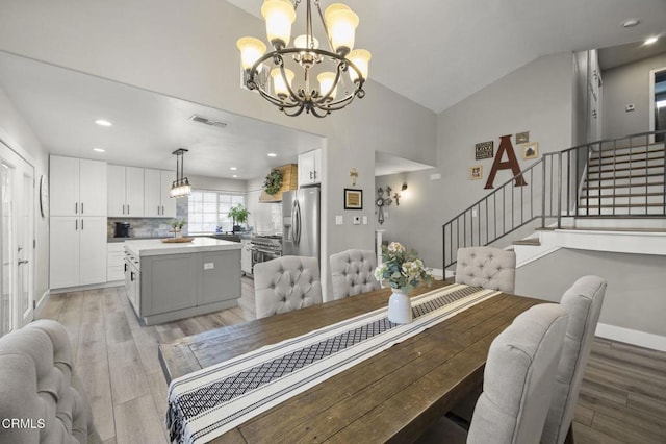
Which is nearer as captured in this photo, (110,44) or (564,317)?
(564,317)

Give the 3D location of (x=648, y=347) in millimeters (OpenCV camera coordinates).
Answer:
(3123, 1240, 2744)

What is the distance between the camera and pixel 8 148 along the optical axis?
100 inches

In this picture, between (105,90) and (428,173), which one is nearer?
(105,90)

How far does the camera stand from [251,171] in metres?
6.25

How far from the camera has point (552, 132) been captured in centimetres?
430

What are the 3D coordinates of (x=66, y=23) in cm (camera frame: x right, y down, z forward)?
(-190, -141, 197)

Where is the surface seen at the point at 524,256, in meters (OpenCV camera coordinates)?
(2.40, 0.44, 3.47)

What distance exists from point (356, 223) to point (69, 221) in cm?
485

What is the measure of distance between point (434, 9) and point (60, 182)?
6150 mm

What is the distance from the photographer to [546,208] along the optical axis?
170 inches

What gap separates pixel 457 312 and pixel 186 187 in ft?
13.1

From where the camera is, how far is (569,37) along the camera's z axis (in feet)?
12.6

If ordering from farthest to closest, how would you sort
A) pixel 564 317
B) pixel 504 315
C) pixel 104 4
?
pixel 104 4 > pixel 504 315 > pixel 564 317

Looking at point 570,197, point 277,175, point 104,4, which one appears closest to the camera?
point 104,4

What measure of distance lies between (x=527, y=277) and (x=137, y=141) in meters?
5.39

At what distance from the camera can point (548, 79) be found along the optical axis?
4320 mm

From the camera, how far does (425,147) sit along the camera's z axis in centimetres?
532

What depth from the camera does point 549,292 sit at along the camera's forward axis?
3.31 m

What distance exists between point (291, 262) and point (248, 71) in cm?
121

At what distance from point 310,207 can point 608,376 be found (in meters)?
3.38

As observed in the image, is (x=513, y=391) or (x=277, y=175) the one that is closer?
(x=513, y=391)

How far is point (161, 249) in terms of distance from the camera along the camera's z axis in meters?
3.39
